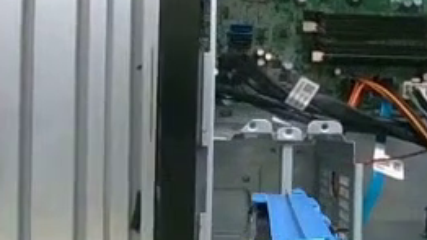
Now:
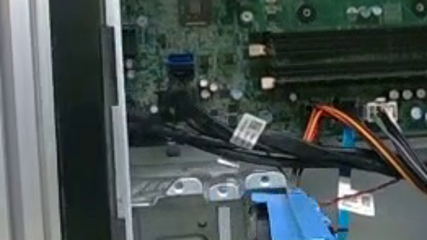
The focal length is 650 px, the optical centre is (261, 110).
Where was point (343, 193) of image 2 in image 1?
[378, 156]
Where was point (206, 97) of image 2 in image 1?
[261, 64]
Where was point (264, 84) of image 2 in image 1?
[315, 57]
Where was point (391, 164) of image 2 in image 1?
[423, 134]
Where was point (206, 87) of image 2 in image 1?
[262, 56]
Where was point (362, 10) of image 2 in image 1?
[404, 0]
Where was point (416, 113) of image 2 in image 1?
out of view
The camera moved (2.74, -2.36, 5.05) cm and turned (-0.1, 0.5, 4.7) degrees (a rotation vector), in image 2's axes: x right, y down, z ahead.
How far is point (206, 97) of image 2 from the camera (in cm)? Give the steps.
Match in image 1: (261, 64)
Lens distortion: small
With the camera's turn undone = (261, 64) rotated by (0.1, -0.5, -4.7) degrees = (252, 63)
Parallax in x = 252 - 206 = 46 px
Pixels from centre = 252 - 261 = -9 px
Depth = (focal length * move right - pixels from centre * move ahead) / parallax = (650 * 2.74 - (-9) * 5.05) / 46 = (1781 - (-45.45)) / 46 = 1826.45 / 46 = 39.7 cm
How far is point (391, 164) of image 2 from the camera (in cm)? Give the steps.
Match in image 1: (423, 134)
Lens distortion: small
With the camera's turn undone = (423, 134) rotated by (0.1, -0.5, -4.7) degrees = (418, 120)
Parallax in y = 120 - 164 = -44 px
Pixels from centre = 120 - 110 = 10 px
Depth = (focal length * move down - pixels from centre * move ahead) / parallax = (650 * (-2.36) - 10 * 5.05) / (-44) = (-1534 - 50.5) / (-44) = -1584.5 / (-44) = 36.0 cm
